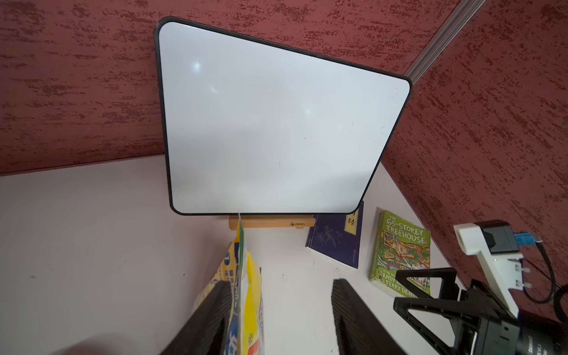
Laterally, the navy book lies away from the gripper tips by 13cm right.
Depth-wise, along the approach, the navy book lies in front of the fingers by 31cm.
